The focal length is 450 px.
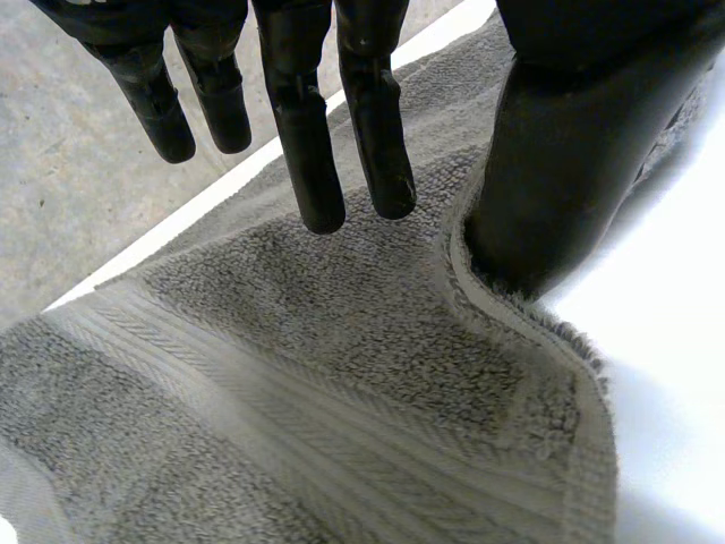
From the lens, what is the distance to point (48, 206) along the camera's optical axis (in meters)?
0.535

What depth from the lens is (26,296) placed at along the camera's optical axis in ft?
1.755

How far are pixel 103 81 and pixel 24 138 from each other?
0.378 feet

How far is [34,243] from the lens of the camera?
53.3 centimetres

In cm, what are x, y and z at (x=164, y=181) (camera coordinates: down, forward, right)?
(-12.9, 60.8, -27.3)

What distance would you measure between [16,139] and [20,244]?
12.1 centimetres

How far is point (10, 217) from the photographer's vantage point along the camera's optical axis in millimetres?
516

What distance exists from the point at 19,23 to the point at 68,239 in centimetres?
24.5

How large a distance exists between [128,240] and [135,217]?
0.033 m

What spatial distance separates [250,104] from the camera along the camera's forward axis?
66.1 centimetres

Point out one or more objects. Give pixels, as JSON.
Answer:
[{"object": "towel", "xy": [341, 363]}]

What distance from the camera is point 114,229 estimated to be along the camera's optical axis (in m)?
0.580

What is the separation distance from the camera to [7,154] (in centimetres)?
50.6

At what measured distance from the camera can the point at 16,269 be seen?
526 mm

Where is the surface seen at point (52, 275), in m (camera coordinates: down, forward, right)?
(0.000, 0.548, -0.387)
